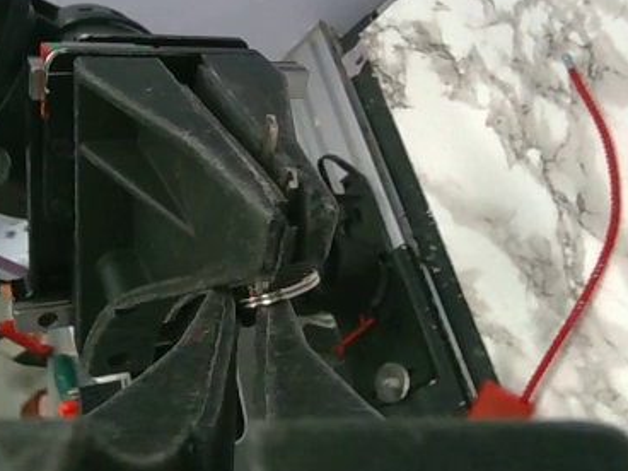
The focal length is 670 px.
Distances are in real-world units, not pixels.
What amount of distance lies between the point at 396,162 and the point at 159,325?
40.7 cm

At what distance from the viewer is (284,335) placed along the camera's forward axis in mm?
109

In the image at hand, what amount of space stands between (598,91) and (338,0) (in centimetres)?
31.1

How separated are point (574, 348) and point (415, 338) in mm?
117

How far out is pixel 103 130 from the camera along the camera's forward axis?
0.549 ft

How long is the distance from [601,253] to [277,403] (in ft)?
1.283

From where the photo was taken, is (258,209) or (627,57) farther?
(627,57)

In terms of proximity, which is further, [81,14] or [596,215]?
[596,215]

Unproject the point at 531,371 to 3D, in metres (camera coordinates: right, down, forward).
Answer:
(0.140, 0.087, 0.442)

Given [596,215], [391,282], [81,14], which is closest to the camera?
[81,14]

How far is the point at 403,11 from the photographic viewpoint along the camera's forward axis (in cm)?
61.6

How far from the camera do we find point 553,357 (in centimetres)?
42.9

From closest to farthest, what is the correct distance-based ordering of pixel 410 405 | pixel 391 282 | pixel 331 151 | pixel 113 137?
1. pixel 113 137
2. pixel 410 405
3. pixel 391 282
4. pixel 331 151

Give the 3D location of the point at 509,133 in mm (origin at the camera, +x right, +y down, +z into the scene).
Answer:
(144, -76, 502)

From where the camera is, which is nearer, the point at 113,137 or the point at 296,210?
the point at 296,210

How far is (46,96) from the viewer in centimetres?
16.5

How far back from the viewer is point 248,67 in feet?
0.556

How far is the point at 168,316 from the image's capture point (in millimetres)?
192

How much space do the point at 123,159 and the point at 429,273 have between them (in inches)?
15.29

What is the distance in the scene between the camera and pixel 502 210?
19.23 inches

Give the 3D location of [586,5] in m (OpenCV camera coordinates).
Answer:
(0.195, -0.165, 0.484)

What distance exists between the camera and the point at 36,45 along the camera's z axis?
22.9 centimetres

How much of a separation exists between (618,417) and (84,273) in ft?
1.090
